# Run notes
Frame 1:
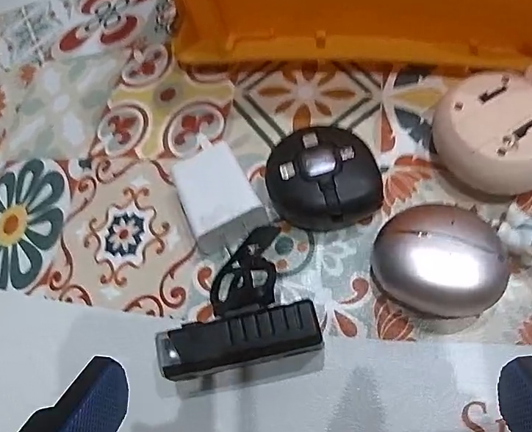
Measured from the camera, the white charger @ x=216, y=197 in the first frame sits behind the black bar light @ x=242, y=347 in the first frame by 4 centimetres.
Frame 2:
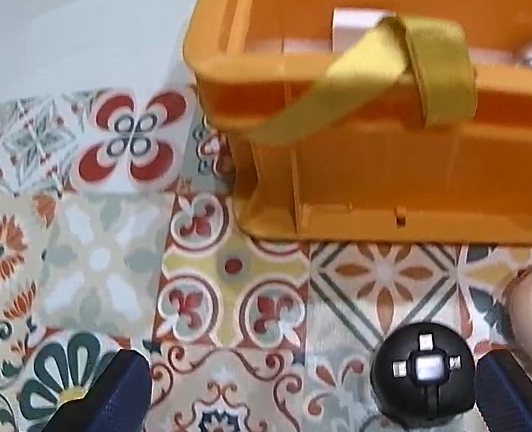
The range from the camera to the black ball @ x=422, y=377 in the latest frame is 21 centimetres.
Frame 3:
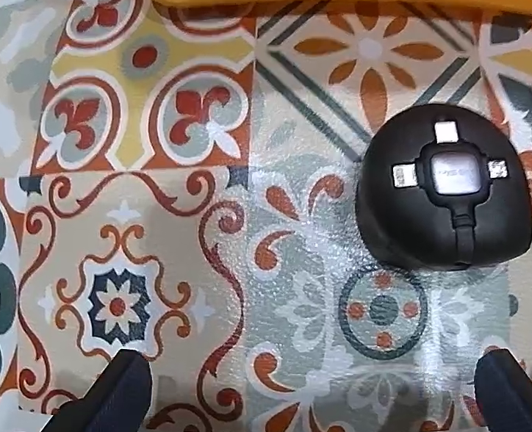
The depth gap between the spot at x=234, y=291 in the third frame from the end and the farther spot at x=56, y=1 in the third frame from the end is 19 centimetres.
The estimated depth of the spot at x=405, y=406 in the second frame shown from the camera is 20 centimetres.
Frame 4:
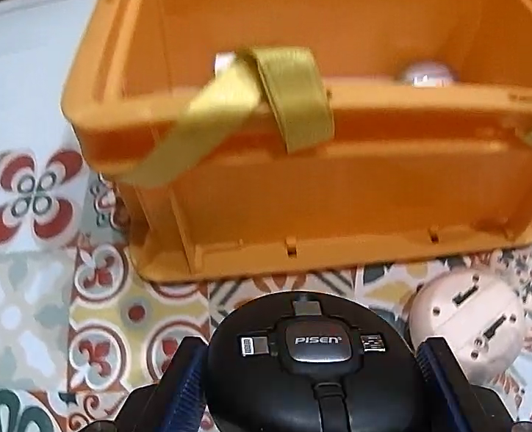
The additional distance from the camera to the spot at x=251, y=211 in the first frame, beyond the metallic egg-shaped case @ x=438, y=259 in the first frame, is 3 centimetres.
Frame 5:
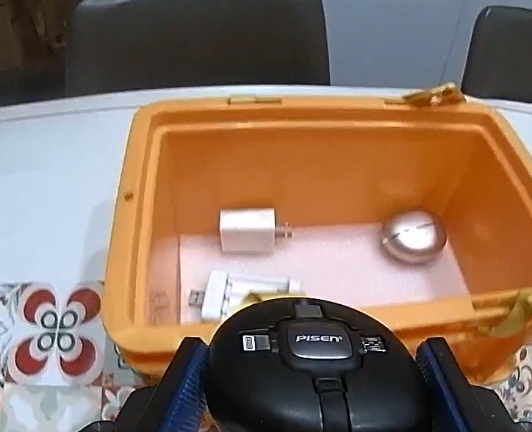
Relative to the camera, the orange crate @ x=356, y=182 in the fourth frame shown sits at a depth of 22 centimetres.
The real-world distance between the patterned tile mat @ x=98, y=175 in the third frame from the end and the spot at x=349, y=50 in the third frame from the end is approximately 11 centimetres.
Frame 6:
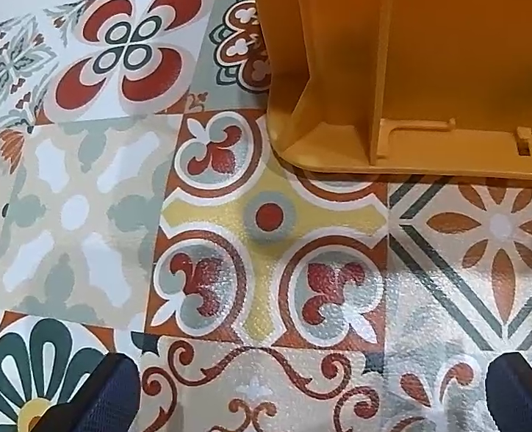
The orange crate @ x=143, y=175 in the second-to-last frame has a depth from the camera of 27 centimetres.
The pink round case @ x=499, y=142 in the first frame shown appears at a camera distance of 19 centimetres.
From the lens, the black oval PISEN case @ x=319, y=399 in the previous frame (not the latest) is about 9 centimetres away.
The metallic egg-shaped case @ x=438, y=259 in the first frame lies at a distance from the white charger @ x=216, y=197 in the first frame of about 11 centimetres.
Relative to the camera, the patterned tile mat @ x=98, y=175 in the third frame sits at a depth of 16 centimetres.
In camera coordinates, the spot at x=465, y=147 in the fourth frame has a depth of 19 centimetres.
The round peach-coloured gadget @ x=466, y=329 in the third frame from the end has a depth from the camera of 23 centimetres.
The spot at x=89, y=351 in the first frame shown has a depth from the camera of 22 centimetres.
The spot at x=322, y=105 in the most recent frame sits 16 centimetres from the camera.
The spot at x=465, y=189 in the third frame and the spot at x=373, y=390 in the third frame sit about 7 centimetres from each other.
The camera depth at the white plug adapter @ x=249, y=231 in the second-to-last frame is 37 centimetres.
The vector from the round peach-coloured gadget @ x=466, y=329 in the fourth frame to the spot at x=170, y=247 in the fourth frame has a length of 18 centimetres.
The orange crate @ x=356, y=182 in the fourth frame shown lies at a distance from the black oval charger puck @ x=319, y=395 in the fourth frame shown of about 14 centimetres.
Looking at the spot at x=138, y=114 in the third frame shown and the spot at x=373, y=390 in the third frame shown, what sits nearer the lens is the spot at x=373, y=390 in the third frame shown.
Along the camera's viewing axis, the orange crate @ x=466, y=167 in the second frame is 20 centimetres out.
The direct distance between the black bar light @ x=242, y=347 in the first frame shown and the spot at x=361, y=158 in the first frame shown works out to 10 centimetres.
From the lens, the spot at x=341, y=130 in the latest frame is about 17 centimetres away.
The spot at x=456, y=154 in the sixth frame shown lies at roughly 16 centimetres from the camera.
